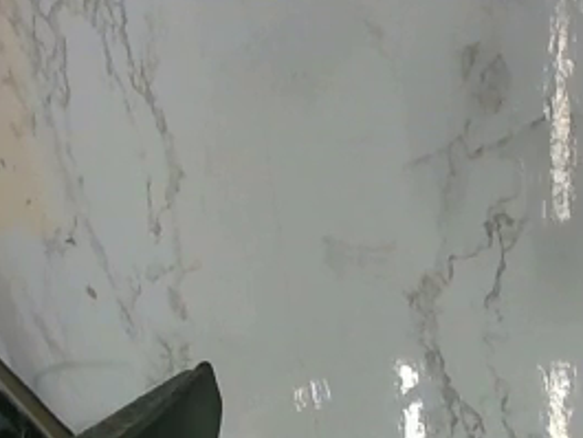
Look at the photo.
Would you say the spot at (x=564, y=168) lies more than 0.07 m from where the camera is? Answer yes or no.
Yes.

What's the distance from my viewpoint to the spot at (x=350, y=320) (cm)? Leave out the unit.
23.2

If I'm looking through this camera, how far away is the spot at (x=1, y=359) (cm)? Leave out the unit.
66.2

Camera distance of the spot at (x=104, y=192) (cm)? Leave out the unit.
35.0

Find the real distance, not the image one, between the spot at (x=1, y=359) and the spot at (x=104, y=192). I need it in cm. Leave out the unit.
35.8

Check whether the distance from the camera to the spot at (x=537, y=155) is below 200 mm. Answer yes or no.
Yes.

